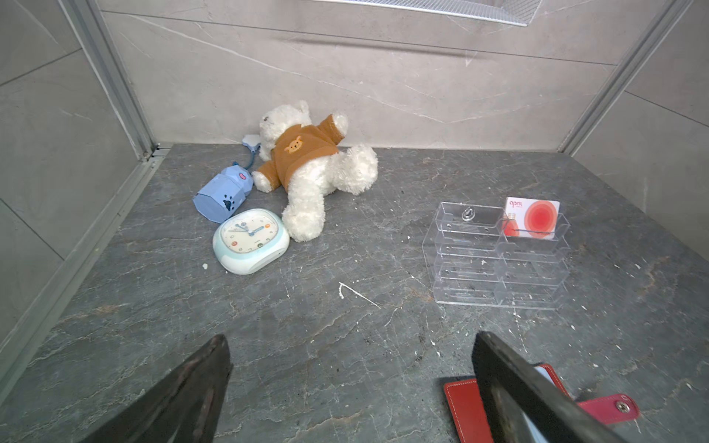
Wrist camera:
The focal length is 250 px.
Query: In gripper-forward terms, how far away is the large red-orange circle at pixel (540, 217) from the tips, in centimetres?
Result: Approximately 27.5 centimetres
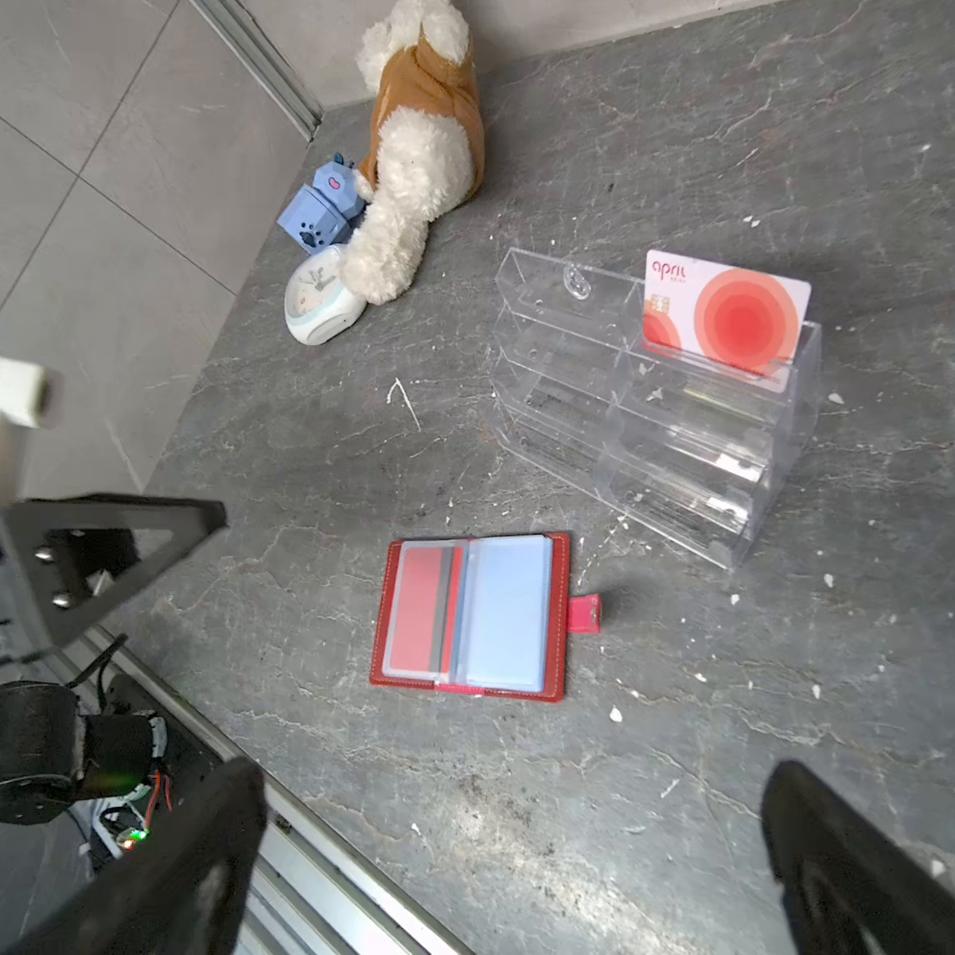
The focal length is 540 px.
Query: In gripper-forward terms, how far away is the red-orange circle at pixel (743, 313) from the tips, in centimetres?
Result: Approximately 21.0 centimetres
